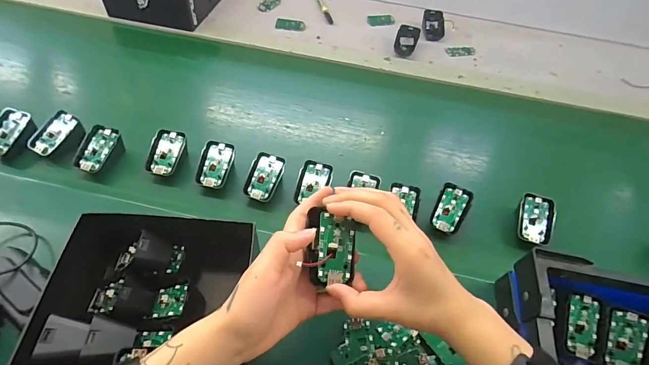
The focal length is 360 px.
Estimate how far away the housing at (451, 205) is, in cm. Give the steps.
Opposite edges: (460, 187), (441, 232)
Actual size ≈ 6.6 cm
Size in pixels = √((460 - 441)² + (232 - 187)²) = 49 px
Depth = focal length · actual size / size in pixels = 360 · 6.6 / 49 = 48.5 cm
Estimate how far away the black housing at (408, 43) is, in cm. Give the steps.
Opposite edges: (411, 25), (401, 57)
Actual size ≈ 6.9 cm
Size in pixels = √((411 - 401)² + (57 - 25)²) = 34 px
Depth = focal length · actual size / size in pixels = 360 · 6.9 / 34 = 73.1 cm
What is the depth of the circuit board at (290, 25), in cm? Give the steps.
Opposite edges: (275, 23), (305, 27)
Actual size ≈ 6.6 cm
Size in pixels = √((305 - 275)² + (27 - 23)²) = 30 px
Depth = focal length · actual size / size in pixels = 360 · 6.6 / 30 = 79.2 cm
